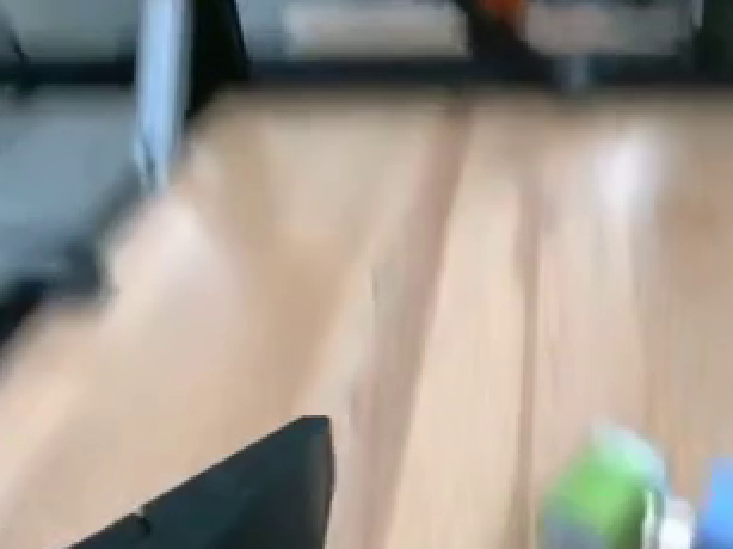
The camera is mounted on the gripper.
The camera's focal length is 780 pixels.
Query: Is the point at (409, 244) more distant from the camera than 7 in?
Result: Yes
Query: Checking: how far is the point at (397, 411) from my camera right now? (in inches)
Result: 11.8 in
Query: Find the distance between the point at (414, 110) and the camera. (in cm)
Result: 52.8 cm
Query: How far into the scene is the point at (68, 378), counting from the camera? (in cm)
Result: 34.0 cm
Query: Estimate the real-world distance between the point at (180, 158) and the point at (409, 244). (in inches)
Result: 7.3 in
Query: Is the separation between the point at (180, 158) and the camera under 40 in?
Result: Yes
